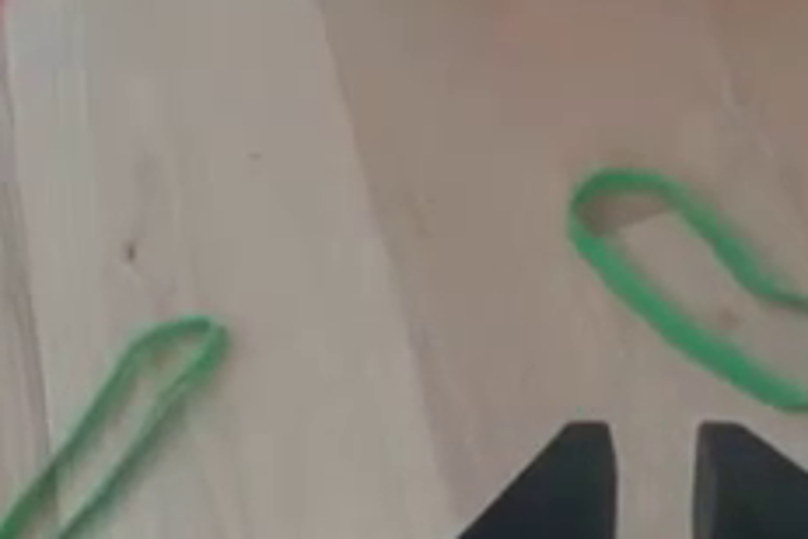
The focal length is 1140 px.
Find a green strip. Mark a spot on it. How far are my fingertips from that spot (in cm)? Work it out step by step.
Where the fingertips would meet: pixel (655, 499), depth ≈ 10.9 cm
Green strip: pixel (683, 330), depth ≈ 24.4 cm
Forward = object depth - fingertip depth = 24.4 - 10.9 = 13.5 cm
Right of the fingertips ≈ 1.9 cm
Down from the fingertips ≈ -1.3 cm
Distance = √(forward² + right² + down²) = √(13.5² + 1.9² + (-1.3)²) = 13.7 cm
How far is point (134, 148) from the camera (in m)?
0.30
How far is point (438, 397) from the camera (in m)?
0.25
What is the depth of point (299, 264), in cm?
27.6
